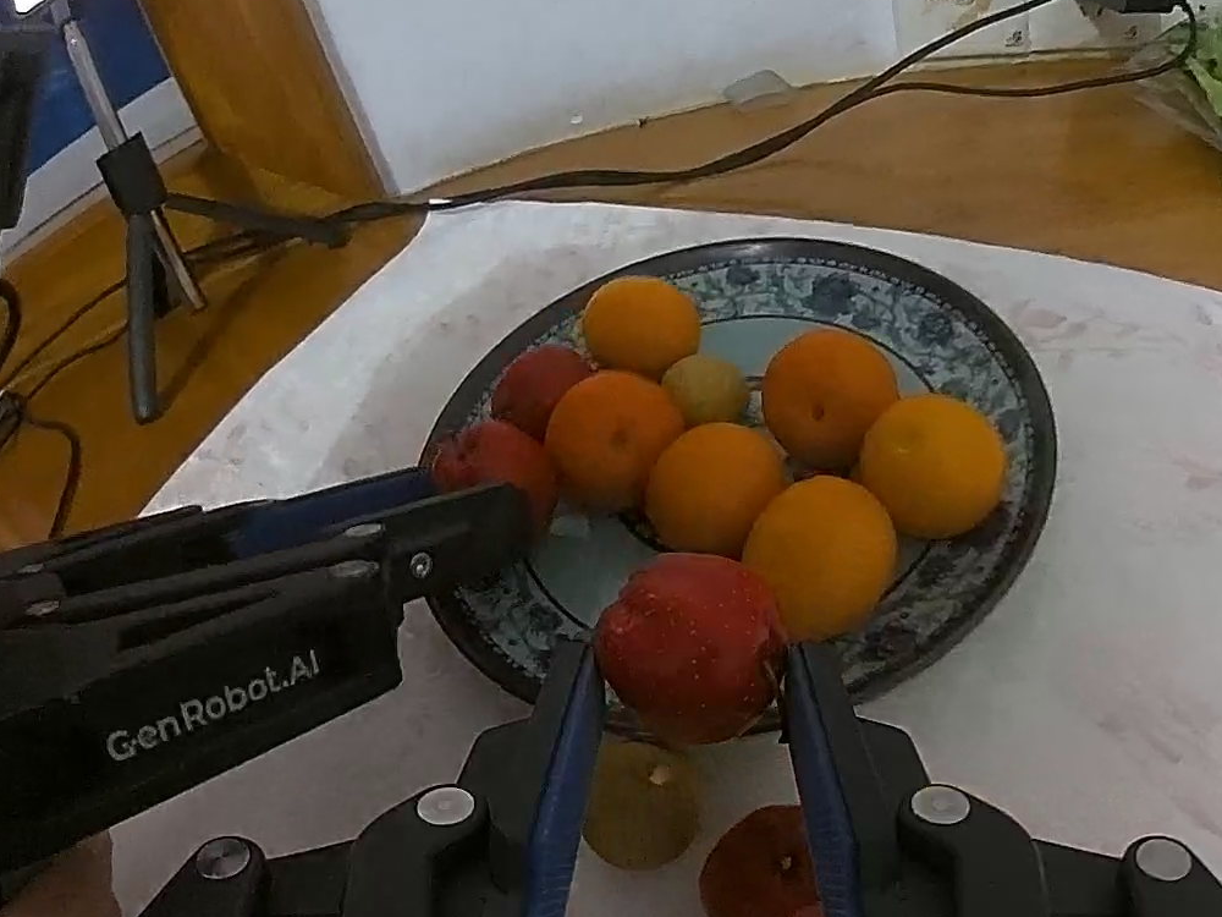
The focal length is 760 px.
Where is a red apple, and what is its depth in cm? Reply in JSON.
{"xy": [693, 633], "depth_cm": 10.9}
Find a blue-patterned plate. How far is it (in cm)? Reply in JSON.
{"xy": [760, 291], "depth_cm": 25.2}
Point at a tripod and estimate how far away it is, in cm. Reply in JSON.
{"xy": [157, 269], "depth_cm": 34.7}
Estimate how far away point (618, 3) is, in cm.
37.1
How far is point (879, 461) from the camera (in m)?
0.162
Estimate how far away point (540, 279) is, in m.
0.305
